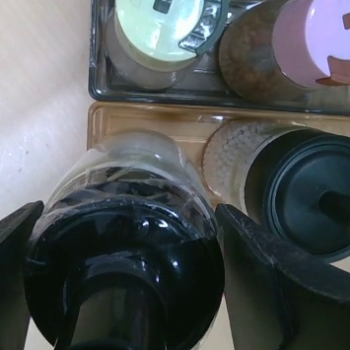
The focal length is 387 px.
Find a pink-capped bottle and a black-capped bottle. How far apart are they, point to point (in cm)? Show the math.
Pink-capped bottle: at (340, 25), depth ≈ 16.3 cm
Black-capped bottle: at (124, 271), depth ≈ 9.1 cm
Gap in the image plane ≈ 12.3 cm
Depth gap = 16.3 − 9.1 = 7.2 cm
Distance = √(gap in the image plane² + depth gap²) = √(12.3² + 7.2²) = 14.3 cm
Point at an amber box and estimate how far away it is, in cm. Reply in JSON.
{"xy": [124, 115], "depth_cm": 21.2}
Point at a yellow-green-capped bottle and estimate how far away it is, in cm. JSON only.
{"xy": [168, 0], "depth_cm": 15.6}
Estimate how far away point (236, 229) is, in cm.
11.4
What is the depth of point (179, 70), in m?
0.18
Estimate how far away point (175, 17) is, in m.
0.16
